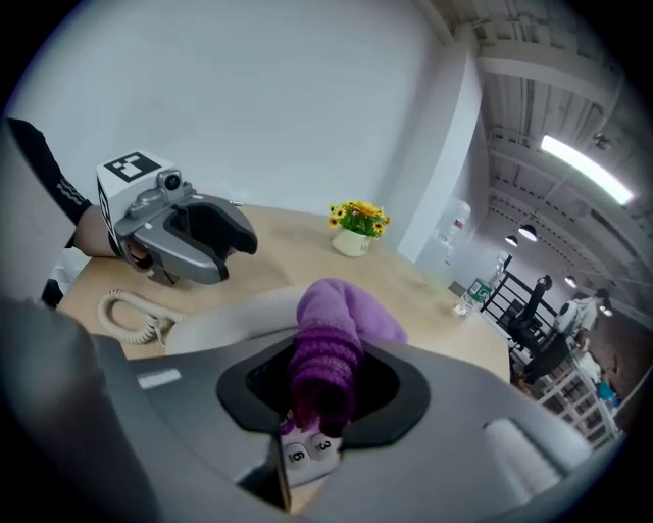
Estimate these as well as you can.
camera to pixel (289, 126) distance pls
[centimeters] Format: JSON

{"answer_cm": 55.3}

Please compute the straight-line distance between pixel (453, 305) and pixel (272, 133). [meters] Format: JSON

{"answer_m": 0.970}

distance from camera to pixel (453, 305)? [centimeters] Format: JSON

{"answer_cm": 41.5}

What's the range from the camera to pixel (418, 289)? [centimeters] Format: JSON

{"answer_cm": 43.8}

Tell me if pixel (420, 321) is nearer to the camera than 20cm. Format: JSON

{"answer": false}

